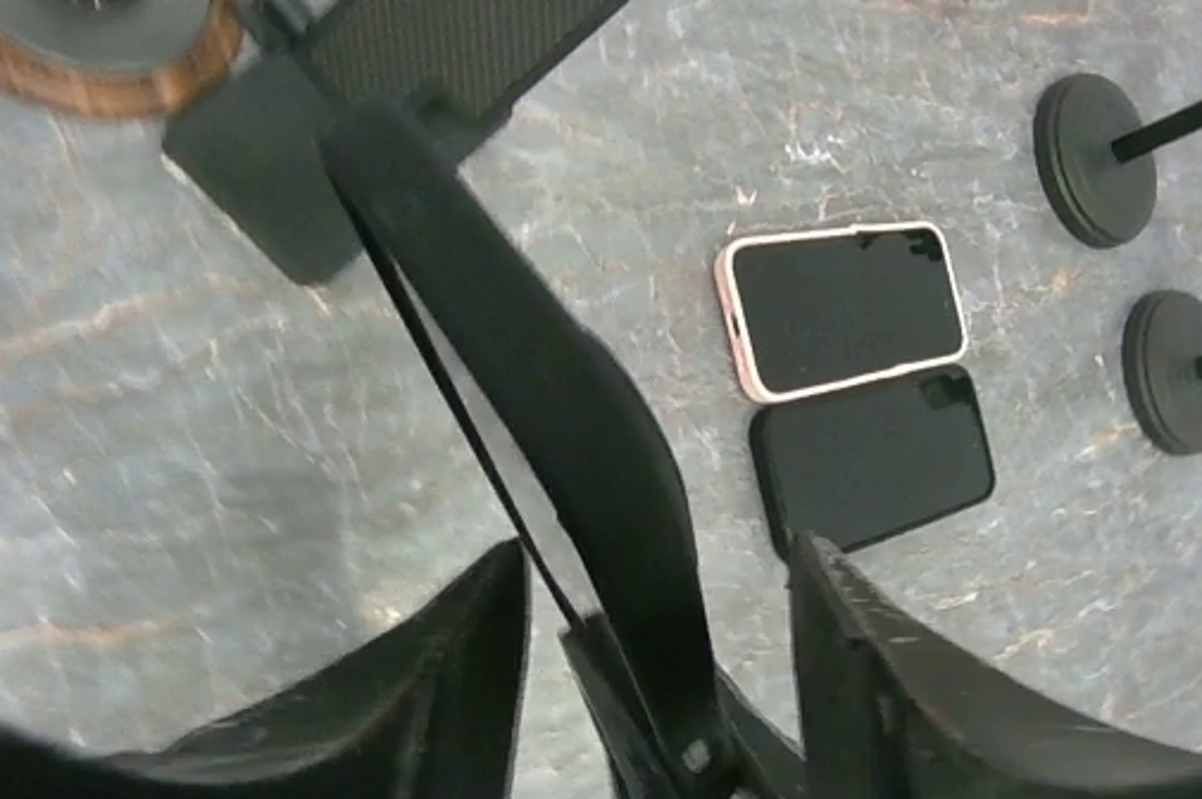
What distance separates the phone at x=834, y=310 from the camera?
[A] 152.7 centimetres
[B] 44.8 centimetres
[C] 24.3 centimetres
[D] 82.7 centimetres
B
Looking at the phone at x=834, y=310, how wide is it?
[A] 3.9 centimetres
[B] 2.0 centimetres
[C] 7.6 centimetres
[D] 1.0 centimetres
C
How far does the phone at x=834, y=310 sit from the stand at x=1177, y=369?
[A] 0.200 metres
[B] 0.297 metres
B
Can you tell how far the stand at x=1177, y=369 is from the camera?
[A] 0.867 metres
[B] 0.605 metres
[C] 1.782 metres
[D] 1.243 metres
B
